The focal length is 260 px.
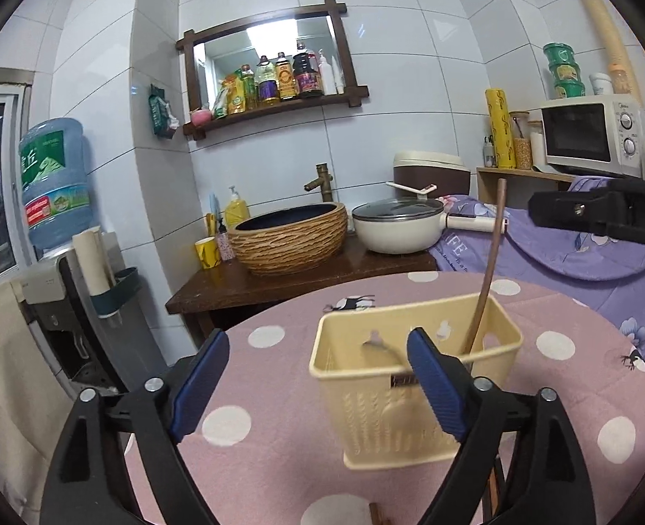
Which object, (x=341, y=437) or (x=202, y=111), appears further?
(x=202, y=111)

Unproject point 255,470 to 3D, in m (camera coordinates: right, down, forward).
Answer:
(-0.071, 0.224, 0.208)

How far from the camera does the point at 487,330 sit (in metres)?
0.177

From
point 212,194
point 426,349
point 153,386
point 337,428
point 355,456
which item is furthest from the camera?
point 212,194

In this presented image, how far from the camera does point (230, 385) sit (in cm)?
34.3

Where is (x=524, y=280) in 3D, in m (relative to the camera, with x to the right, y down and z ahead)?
(0.537, 0.048, 0.541)

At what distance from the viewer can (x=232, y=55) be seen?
83.3 centimetres

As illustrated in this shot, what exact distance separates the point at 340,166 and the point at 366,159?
0.382 ft

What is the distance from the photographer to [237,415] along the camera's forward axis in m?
0.287

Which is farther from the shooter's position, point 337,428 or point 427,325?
point 427,325

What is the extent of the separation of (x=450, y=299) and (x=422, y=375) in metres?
0.122

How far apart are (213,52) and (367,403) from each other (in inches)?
52.59

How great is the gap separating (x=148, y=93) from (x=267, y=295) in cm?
81.1

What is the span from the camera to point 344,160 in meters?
1.010

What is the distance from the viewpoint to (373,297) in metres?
0.532

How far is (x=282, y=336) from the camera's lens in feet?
1.491

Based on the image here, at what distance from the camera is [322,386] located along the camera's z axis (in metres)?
0.150

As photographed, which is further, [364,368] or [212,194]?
[212,194]

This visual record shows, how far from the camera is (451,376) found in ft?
0.239

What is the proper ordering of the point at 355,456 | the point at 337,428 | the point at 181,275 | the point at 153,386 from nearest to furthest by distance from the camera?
the point at 153,386
the point at 337,428
the point at 355,456
the point at 181,275

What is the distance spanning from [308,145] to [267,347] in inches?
32.88

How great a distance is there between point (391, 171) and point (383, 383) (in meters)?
1.035

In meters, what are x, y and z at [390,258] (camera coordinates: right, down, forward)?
(0.191, -0.010, 0.713)
